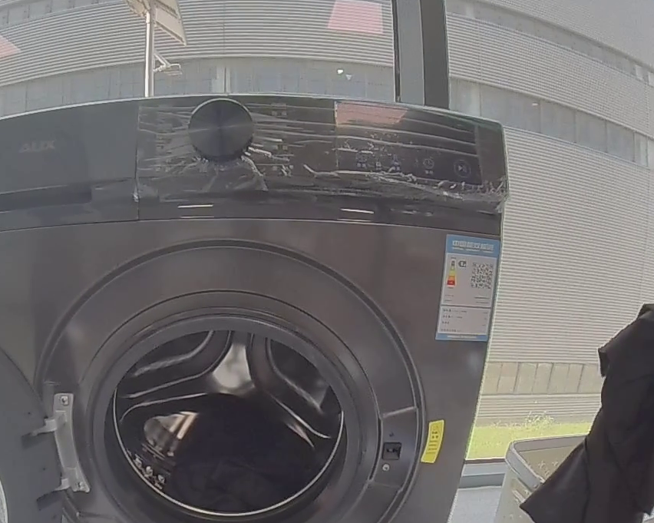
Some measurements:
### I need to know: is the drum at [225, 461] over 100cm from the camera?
No

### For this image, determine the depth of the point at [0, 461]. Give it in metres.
About 0.262m

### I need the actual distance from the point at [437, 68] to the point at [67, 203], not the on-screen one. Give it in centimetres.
About 89.9cm

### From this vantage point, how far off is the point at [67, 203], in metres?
About 0.348m

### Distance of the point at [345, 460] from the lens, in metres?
About 0.426m

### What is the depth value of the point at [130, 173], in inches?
About 13.9in

